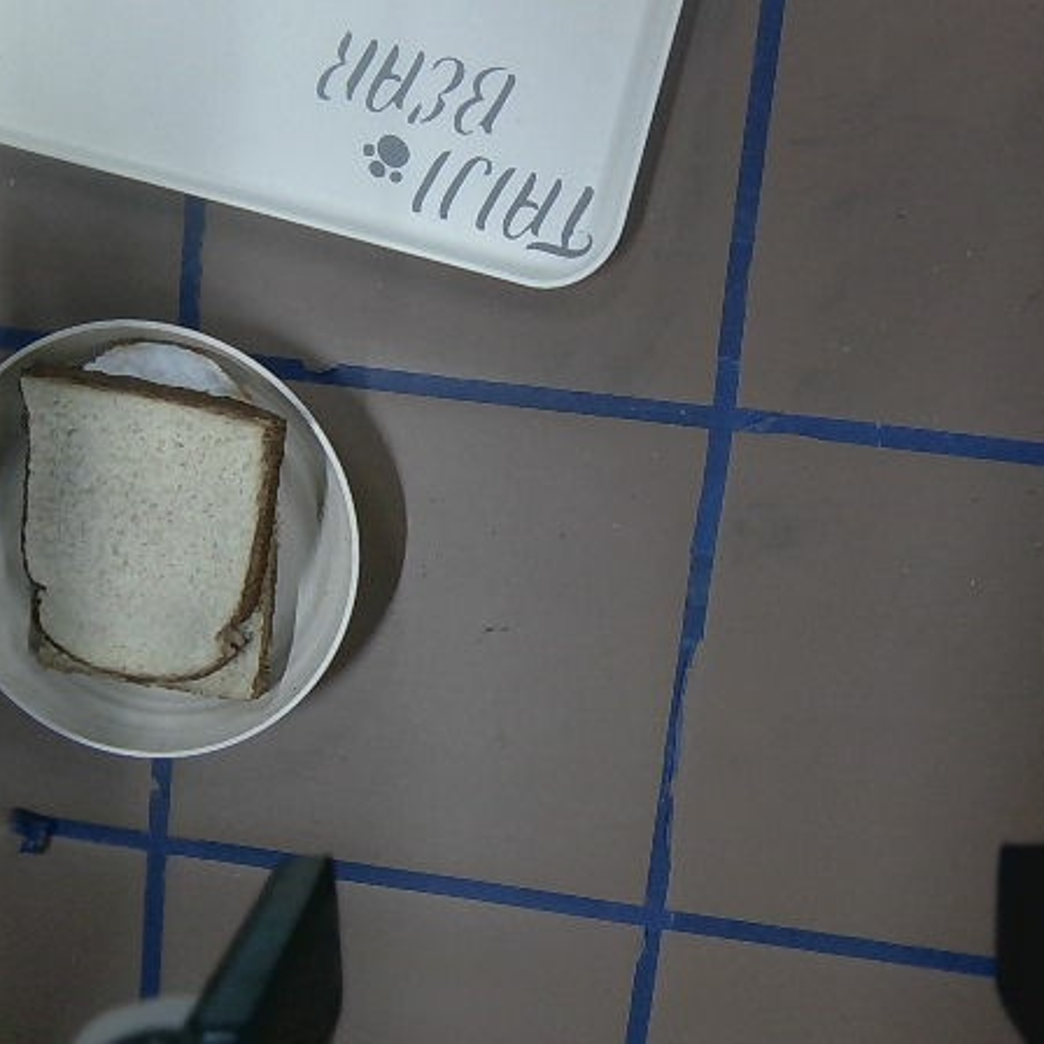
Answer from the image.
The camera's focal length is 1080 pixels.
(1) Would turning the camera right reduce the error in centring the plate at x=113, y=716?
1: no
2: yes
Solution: 1
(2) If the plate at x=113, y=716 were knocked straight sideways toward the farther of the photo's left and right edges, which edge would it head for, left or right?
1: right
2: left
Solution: 1
